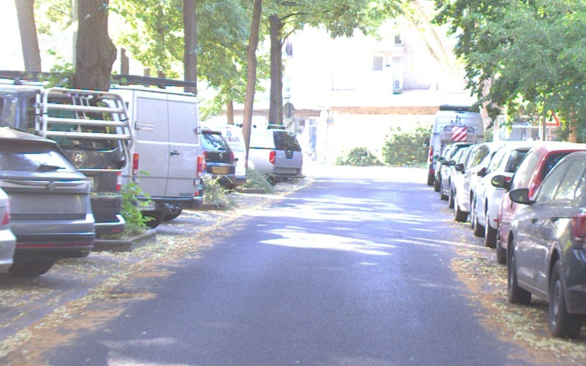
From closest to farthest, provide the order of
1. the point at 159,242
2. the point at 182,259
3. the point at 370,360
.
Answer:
the point at 370,360 → the point at 182,259 → the point at 159,242

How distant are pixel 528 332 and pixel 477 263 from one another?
23.7 ft

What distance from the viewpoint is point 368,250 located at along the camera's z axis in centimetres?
2229

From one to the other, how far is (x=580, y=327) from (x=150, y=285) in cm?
561

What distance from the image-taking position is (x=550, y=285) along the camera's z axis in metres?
14.0

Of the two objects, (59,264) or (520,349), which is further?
(59,264)

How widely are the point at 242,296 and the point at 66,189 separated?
2016 millimetres

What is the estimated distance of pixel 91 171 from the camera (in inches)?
674

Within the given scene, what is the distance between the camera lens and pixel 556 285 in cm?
1345

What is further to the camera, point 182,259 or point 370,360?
point 182,259

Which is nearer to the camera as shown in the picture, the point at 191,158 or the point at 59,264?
the point at 59,264

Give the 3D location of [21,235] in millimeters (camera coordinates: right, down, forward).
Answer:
(-2290, 434, 14505)

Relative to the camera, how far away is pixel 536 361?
11706mm

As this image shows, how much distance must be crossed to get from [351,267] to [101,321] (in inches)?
242

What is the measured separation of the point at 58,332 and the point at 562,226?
399 cm

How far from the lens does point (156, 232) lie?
2300cm

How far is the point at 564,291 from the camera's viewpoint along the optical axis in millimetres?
13342

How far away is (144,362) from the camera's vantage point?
37.3 ft

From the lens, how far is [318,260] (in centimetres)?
2055

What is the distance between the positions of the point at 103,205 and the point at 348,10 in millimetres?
41656

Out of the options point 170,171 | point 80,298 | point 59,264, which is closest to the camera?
point 80,298

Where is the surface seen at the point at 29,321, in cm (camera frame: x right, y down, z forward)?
(-210, 110, 1377)

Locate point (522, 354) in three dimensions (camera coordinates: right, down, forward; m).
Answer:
(1.60, 1.19, 12.03)
